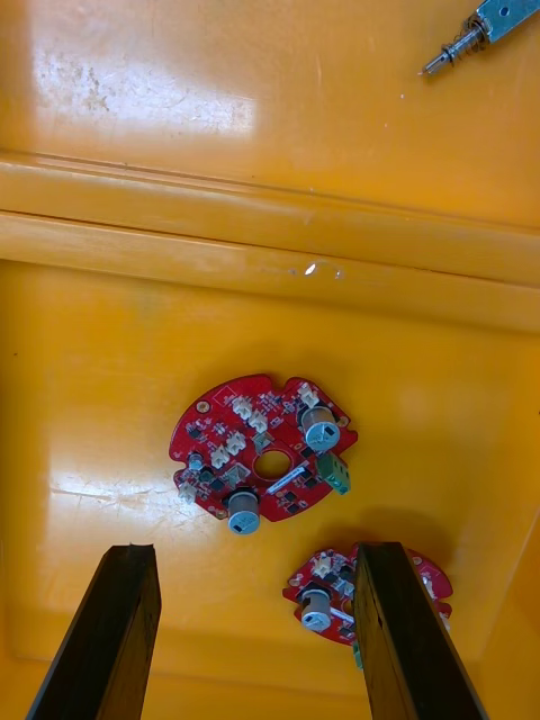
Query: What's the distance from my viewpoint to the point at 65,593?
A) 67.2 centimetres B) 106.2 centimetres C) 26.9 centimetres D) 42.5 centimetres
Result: C
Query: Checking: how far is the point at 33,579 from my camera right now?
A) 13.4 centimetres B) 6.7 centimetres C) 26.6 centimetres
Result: C
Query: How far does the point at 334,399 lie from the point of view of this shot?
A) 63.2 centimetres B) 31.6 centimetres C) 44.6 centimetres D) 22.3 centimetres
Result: D
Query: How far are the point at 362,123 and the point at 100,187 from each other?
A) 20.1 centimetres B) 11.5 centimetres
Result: B
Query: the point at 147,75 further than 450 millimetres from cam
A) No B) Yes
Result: A
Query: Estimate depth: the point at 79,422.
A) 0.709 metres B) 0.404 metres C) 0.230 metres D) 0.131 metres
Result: C
